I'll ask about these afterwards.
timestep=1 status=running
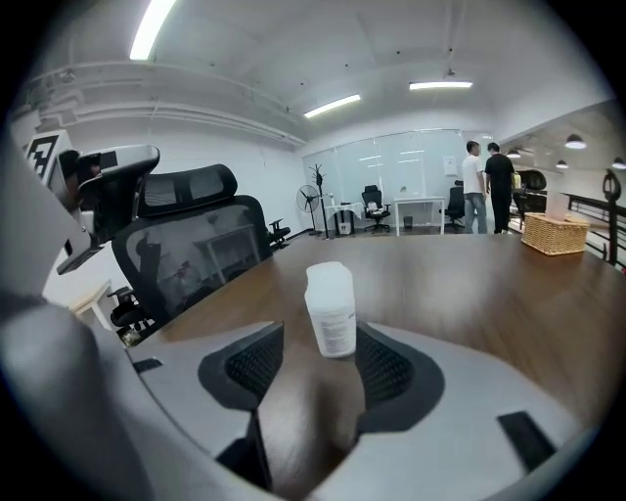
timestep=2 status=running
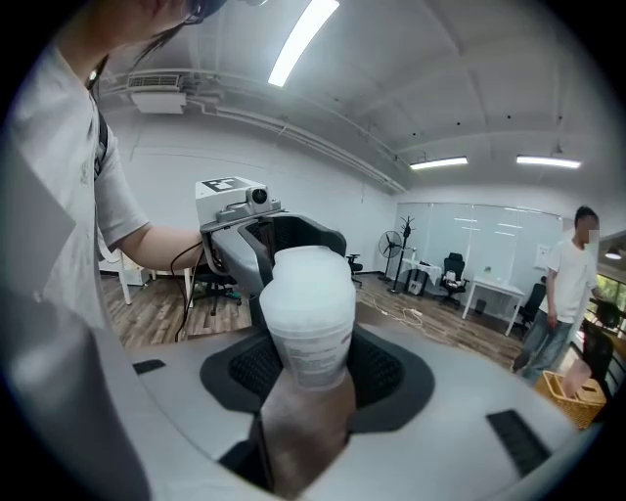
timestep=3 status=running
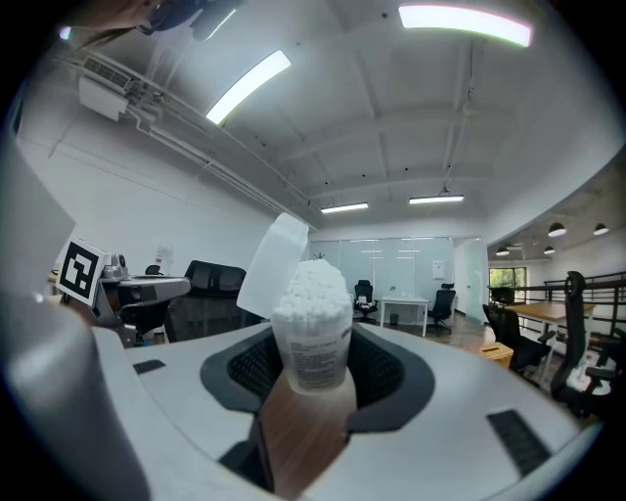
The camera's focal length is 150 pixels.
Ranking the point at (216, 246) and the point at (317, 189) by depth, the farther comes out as the point at (317, 189).
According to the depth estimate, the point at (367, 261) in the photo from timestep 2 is 4.10 m from the camera.
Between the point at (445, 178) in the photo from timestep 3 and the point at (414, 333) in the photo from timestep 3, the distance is 3.52 m.
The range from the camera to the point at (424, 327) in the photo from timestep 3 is 2.34 m.
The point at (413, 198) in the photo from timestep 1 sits 2.57 m from the camera.
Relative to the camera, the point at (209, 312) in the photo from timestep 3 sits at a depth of 0.58 m.
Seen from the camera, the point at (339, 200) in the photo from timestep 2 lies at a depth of 3.33 m.
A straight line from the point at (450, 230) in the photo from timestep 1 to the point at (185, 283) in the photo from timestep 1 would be 3.81 m long.
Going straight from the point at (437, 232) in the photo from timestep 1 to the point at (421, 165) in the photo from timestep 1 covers 1.60 m.
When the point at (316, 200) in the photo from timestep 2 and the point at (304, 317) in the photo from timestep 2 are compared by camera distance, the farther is the point at (316, 200) in the photo from timestep 2.
